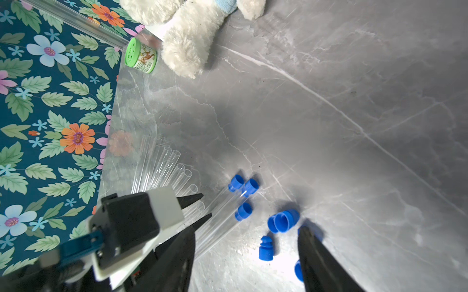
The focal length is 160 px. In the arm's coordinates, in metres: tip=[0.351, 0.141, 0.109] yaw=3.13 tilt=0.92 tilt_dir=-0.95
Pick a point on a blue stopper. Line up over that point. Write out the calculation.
Blue stopper: pixel (265, 253)
Going straight down, the gripper lands at: (290, 217)
Offset right in the image ≈ -0.036 m
Offset up in the image ≈ -0.039 m
Image right, in the arm's axes = (cos(yaw), sin(yaw)) = (cos(3.13), sin(3.13)) = (-1.000, 0.012)
Image up, in the arm's axes = (-sin(yaw), cos(yaw)) = (-0.012, -1.000)
Move = offset right × image right + offset up × image up = -0.036 × (-1.000, 0.012) + (-0.039) × (-0.012, -1.000) = (0.036, 0.039) m
Target = tip + move = (0.351, 0.141) + (0.036, 0.039) = (0.387, 0.180) m
Length of the move = √(0.036² + 0.039²) = 0.053 m
Lined up before moving (within 0.02 m)? 0.053 ≥ 0.02, so no
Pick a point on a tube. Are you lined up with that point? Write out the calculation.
Tube: pixel (184, 177)
Going straight down, the gripper lands at: (290, 217)
Offset right in the image ≈ -0.203 m
Offset up in the image ≈ 0.039 m
Image right, in the arm's axes = (cos(yaw), sin(yaw)) = (cos(3.13), sin(3.13)) = (-1.000, 0.012)
Image up, in the arm's axes = (-sin(yaw), cos(yaw)) = (-0.012, -1.000)
Move = offset right × image right + offset up × image up = -0.203 × (-1.000, 0.012) + 0.039 × (-0.012, -1.000) = (0.203, -0.041) m
Target = tip + move = (0.351, 0.141) + (0.203, -0.041) = (0.554, 0.100) m
Length of the move = √(0.203² + (-0.041)²) = 0.207 m
Lined up (within 0.02 m)? 0.207 ≥ 0.02, so no
